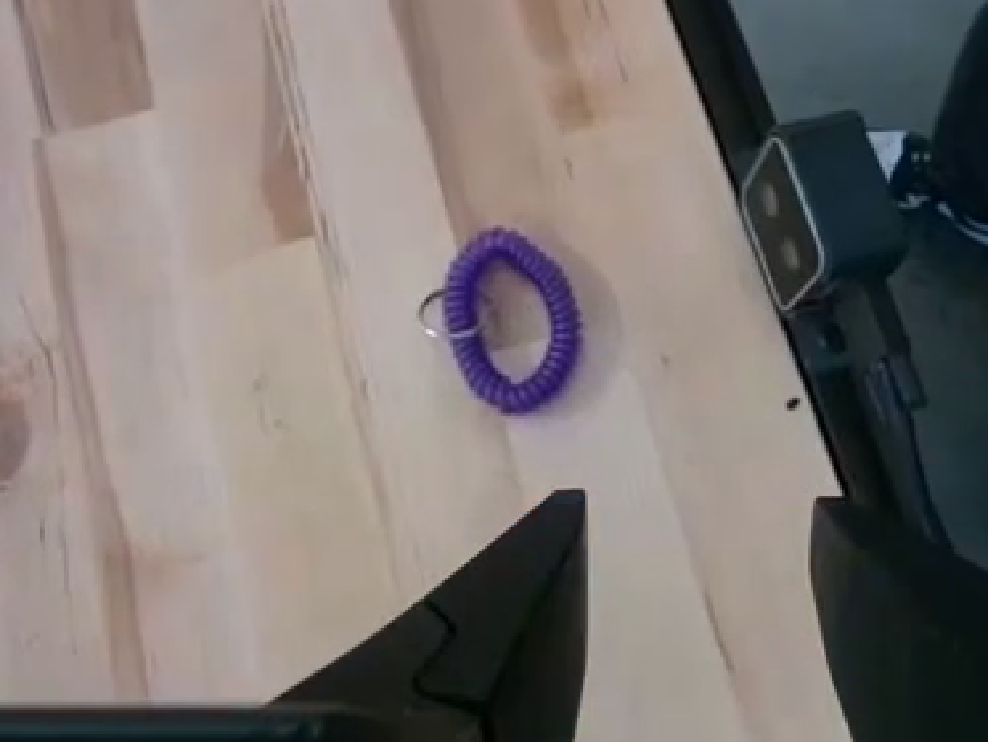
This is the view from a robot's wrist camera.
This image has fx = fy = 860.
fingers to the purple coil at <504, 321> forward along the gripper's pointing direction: 0.175 m.
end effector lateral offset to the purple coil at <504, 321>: Left: 0.049 m.
